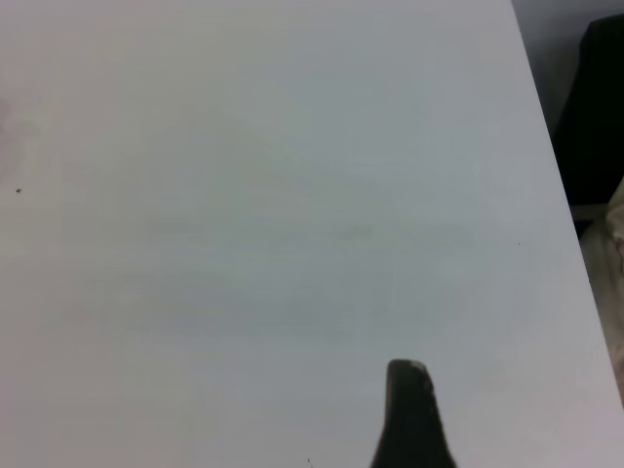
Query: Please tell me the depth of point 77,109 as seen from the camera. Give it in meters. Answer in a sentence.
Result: The distance from the camera to point 77,109 is 0.589 m.
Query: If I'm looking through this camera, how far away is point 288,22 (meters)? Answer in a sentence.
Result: Relative to the camera, point 288,22 sits at a depth of 0.667 m.
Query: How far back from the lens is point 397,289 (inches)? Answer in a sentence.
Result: Point 397,289 lies at roughly 20.2 in from the camera.
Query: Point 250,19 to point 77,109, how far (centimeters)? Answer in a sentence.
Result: The Euclidean distance from point 250,19 to point 77,109 measures 21.4 cm.
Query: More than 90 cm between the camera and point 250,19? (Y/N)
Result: N.
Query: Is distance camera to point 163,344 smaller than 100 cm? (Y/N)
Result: Y.
